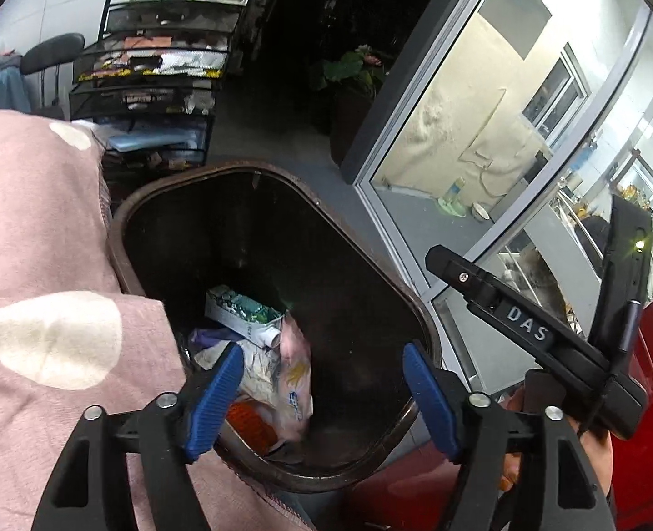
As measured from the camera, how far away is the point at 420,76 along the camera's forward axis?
3.537 feet

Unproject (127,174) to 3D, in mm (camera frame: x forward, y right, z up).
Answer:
(473, -433, 202)

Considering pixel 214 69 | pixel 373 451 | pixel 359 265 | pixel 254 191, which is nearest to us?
pixel 373 451

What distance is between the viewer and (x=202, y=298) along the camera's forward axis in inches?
15.93

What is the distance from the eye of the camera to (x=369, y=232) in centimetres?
140.7

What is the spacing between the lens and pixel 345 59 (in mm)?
1587

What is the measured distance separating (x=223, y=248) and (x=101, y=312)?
0.908ft

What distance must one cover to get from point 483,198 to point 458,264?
92.43 inches

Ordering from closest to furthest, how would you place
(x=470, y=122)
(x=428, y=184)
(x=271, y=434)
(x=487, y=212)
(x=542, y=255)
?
(x=271, y=434) → (x=542, y=255) → (x=470, y=122) → (x=428, y=184) → (x=487, y=212)

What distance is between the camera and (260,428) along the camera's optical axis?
0.34m

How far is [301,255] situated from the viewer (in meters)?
0.34

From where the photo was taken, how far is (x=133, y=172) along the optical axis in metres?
0.48

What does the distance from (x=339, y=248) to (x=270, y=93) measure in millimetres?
2670

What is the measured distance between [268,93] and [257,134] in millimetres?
1023

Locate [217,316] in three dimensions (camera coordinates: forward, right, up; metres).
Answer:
(0.400, -0.166, -0.077)

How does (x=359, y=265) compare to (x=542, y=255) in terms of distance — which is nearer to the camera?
(x=359, y=265)

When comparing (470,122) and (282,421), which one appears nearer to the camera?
(282,421)

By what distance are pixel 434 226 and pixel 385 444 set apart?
1.64 metres

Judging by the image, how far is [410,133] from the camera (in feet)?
4.46

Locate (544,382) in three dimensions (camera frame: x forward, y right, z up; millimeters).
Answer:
(116, 128, -67)

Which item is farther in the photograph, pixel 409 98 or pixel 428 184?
pixel 428 184

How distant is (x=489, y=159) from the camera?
168.7cm

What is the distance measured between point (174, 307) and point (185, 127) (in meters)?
0.47
